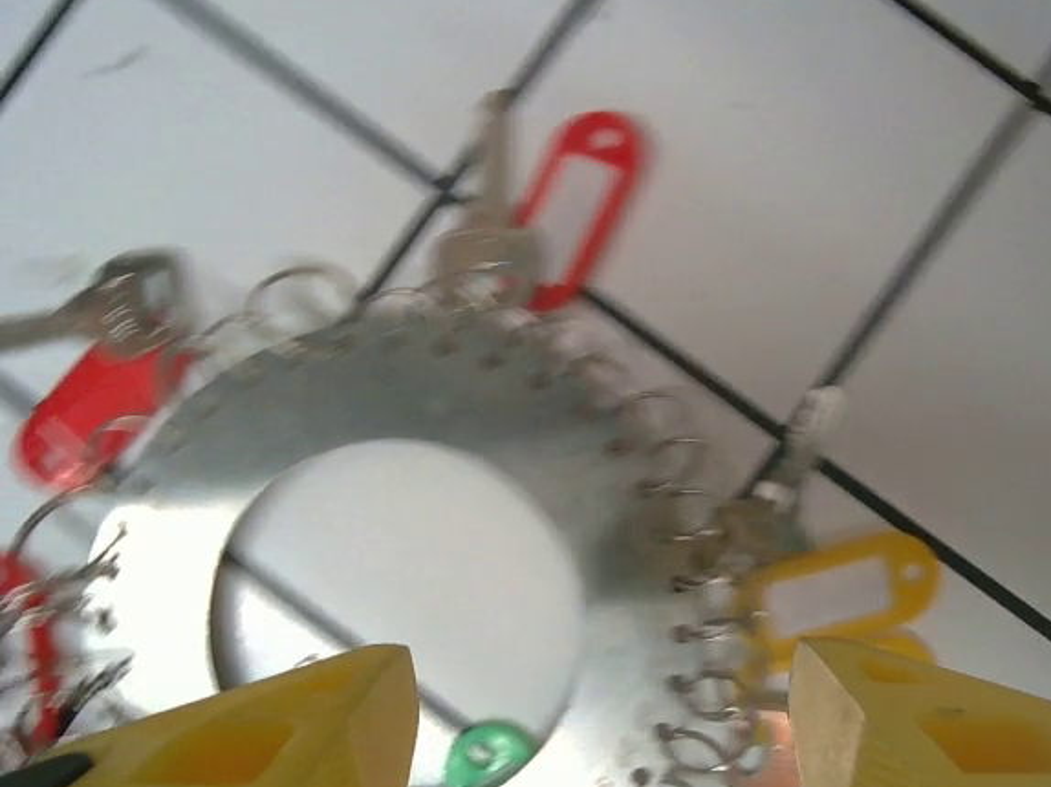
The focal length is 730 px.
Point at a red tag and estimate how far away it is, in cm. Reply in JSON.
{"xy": [103, 387], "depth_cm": 16.9}
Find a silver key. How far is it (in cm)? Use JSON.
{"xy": [129, 312], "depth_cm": 17.0}
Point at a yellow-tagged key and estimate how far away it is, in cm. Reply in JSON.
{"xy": [855, 588], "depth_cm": 16.9}
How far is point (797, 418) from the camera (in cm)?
16.9
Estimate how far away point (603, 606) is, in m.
0.170
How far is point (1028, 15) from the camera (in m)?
0.169
